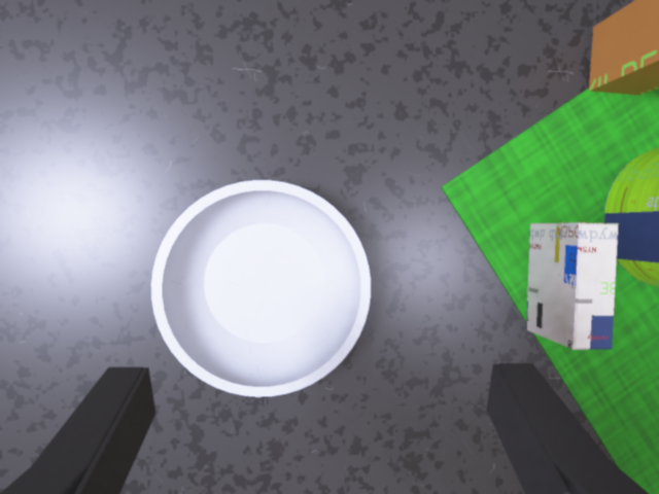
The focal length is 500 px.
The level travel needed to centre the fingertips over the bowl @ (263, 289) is 0.8 inches.
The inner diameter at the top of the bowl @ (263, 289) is 3.4 inches.
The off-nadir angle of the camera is 6 degrees.
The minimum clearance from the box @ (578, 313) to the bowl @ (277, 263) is 3.5 inches.
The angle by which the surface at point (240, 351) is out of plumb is 53 degrees.
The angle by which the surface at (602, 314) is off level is 0 degrees.
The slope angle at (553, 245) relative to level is 90 degrees.
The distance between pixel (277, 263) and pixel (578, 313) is 5.4 inches.
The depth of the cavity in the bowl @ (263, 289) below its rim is 0.9 inches.
